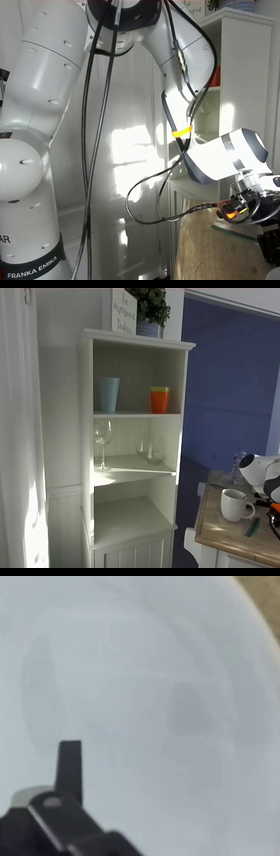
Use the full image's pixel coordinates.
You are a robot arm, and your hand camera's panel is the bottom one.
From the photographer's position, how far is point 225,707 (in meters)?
0.156

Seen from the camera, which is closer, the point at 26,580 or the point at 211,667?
the point at 211,667

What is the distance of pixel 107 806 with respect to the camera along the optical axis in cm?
20.6

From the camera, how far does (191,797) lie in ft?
0.583

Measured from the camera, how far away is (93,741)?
0.660 ft

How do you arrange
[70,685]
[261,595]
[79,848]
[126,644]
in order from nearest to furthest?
[79,848] < [261,595] < [126,644] < [70,685]

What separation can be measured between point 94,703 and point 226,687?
0.059 m

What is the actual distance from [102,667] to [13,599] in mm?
45

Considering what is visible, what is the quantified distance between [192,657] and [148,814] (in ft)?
0.214

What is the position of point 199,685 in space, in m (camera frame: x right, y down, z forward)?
(0.018, -0.009, 0.161)

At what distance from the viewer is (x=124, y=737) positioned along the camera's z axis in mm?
191

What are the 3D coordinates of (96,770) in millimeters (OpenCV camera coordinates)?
(-18, 22, 205)

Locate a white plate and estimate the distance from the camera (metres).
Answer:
[133, 684], 0.180 metres

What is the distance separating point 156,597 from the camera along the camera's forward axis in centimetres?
15.7

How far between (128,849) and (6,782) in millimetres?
147

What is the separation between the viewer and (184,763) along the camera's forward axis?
17.6 cm

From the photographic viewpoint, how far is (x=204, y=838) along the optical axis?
177 millimetres

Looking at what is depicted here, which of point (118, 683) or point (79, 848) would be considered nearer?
point (79, 848)
